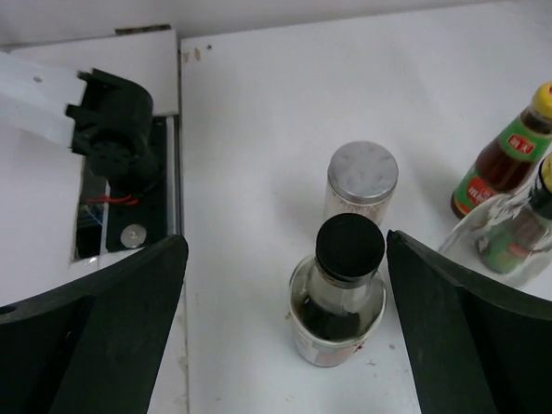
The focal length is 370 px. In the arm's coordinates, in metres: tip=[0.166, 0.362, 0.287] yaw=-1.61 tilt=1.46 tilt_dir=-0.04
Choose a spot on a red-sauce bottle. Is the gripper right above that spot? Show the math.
Red-sauce bottle: at (506, 162)
Going straight down, the gripper lands at: (292, 357)
Offset right in the picture ~ 0.203 m
Offset up in the picture ~ 0.146 m
Picture right, in the arm's axes = (cos(yaw), sin(yaw)) = (cos(-1.61), sin(-1.61)) = (-0.039, -0.999)
Picture up, in the arm's axes = (-sin(yaw), cos(yaw)) = (0.999, -0.039)
Move = offset right * picture right + offset up * picture up = 0.203 * (-0.039, -0.999) + 0.146 * (0.999, -0.039) = (0.138, -0.208) m
Goal = tip + move = (0.166, 0.362) + (0.138, -0.208) = (0.304, 0.154) m
Length of the move = sqrt(0.138**2 + (-0.208)**2) = 0.250 m
Lined up (within 0.02 m)? 0.250 >= 0.02, so no
